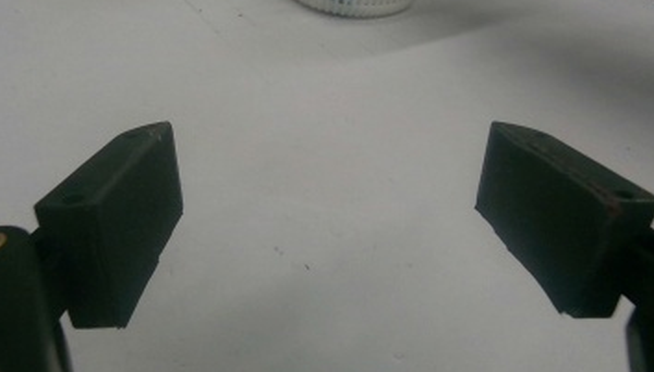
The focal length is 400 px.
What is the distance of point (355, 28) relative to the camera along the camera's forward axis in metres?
0.315

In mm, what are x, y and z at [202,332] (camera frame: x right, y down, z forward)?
(-44, 51, 140)

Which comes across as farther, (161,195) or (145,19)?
(145,19)

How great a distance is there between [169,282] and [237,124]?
9.6cm

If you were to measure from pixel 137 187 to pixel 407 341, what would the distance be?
115mm

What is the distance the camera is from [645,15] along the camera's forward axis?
0.463 meters

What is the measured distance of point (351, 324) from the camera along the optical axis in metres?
0.153

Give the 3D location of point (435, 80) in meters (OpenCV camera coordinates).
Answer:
(0.076, -0.074, 0.283)

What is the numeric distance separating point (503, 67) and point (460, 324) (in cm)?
22.8

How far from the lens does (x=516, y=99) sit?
0.286 m

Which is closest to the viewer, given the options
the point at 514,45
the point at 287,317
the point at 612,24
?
the point at 287,317

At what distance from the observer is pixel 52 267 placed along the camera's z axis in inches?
2.58

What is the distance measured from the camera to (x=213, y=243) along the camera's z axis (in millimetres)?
164

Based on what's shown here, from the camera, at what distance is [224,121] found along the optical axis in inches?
8.47

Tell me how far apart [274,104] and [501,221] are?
0.164m

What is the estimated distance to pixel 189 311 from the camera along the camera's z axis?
0.472ft

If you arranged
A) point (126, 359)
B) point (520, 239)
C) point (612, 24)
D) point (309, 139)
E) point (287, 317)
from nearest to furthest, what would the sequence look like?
point (520, 239), point (126, 359), point (287, 317), point (309, 139), point (612, 24)

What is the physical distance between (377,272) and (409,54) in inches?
7.60

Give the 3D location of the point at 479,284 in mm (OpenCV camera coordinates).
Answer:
(65, 42, 176)

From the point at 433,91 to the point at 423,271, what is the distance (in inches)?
5.65

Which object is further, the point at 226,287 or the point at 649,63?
the point at 649,63

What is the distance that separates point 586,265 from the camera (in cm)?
7.4
